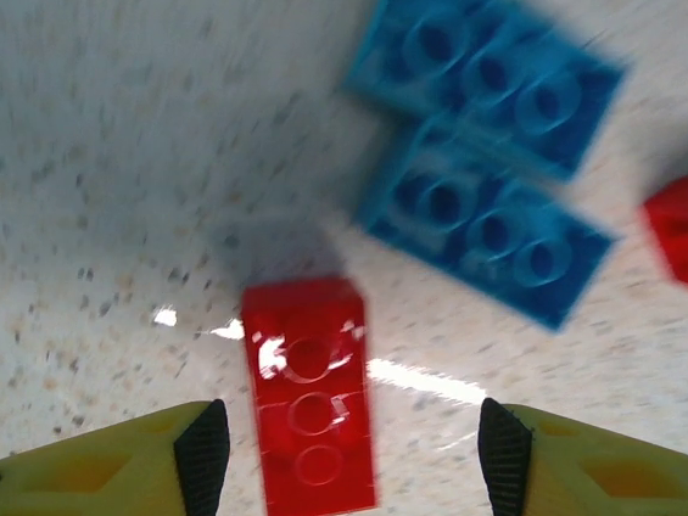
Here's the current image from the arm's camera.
closer: the spot at pixel 362,365 or the spot at pixel 381,314: the spot at pixel 362,365
estimated depth of the spot at pixel 167,167: 5 in
the spot at pixel 301,388 camera distance: 5 in
farther item, the spot at pixel 624,477 vs the spot at pixel 346,259: the spot at pixel 346,259
the spot at pixel 106,231 camera distance: 5 in
line length the spot at pixel 301,388 to the spot at pixel 624,477: 3 in
